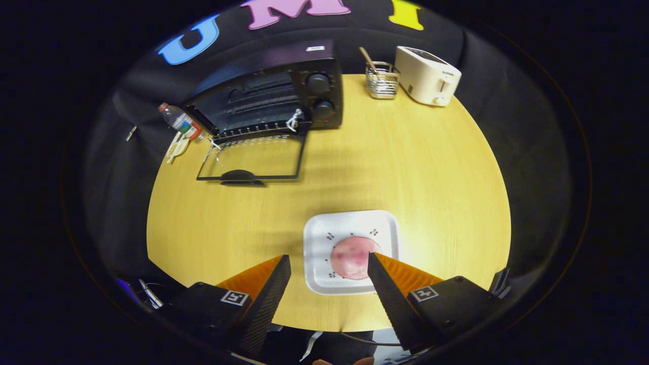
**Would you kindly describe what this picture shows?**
A fisheye view shows two gripper fingers over a light wooden table with a round pink item on a pale tray, an open black oven, a bottle, a wire basket and a small white appliance, with colourful letters on a dark backdrop behind.

**How far from the spot at pixel column 295, row 281 is the white square plate @ column 322, row 238?**
The estimated distance from the spot at pixel column 295, row 281 to the white square plate @ column 322, row 238 is 4.3 inches.

**What depth would a depth sensor at the camera report for the white square plate @ column 322, row 238?**
In this image, the depth of the white square plate @ column 322, row 238 is roughly 10.4 inches.

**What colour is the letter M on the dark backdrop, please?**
Pink or light purple.

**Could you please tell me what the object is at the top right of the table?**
It is a white toaster.

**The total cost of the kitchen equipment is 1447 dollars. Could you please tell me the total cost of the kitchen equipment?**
The total cost of the kitchen equipment is 1447 dollars.

**How far is the round wooden table @ column 431, row 167 beyond the spot at pixel column 444, row 214 as seen from the camera?**
The round wooden table @ column 431, row 167 is farther from the camera than the spot at pixel column 444, row 214 by 1.5 inches.

